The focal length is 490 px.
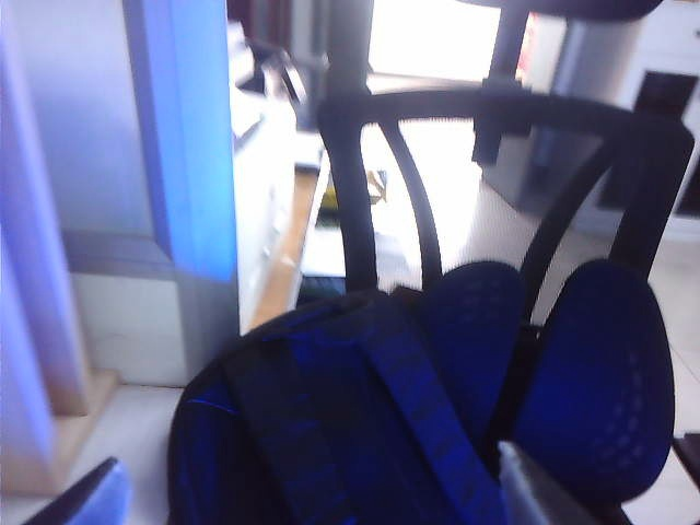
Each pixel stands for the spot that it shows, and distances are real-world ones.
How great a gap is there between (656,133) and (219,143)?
62.1cm

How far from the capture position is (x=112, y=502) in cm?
8.9

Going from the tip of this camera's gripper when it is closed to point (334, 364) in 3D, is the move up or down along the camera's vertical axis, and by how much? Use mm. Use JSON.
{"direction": "down", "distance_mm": 58}

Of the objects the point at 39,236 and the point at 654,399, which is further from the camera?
the point at 654,399

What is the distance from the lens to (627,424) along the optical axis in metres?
0.658

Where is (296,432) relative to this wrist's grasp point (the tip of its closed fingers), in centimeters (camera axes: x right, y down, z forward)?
(-4.1, 9.9, 30.9)

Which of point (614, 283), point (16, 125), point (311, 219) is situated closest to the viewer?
point (16, 125)

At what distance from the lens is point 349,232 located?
649 mm

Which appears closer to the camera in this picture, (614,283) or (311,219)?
(614,283)

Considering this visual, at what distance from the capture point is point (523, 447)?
0.684m

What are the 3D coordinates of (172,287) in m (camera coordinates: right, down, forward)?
(-0.166, 0.021, 0.442)

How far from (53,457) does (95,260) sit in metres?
0.158

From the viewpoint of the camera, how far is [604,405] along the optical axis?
65.1 cm

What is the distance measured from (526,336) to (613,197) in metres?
0.269

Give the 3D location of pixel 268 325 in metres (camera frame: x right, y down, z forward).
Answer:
(-0.080, 0.054, 0.437)

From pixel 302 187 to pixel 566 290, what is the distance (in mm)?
627

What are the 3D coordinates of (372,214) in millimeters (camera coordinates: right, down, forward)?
(18, -67, 673)

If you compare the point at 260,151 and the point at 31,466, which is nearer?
the point at 31,466

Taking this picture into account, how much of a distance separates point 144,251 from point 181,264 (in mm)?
31

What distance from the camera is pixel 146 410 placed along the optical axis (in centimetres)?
47.3

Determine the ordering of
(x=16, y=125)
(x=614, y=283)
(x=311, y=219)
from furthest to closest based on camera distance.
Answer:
(x=311, y=219), (x=614, y=283), (x=16, y=125)

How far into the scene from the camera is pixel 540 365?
640mm

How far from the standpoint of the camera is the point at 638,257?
28.31 inches

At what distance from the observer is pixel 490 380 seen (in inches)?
25.04

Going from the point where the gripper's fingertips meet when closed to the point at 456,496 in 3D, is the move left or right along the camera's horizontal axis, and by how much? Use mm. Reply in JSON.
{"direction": "right", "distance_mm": 108}

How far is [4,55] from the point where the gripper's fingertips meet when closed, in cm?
32.3

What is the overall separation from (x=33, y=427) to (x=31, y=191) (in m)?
0.167
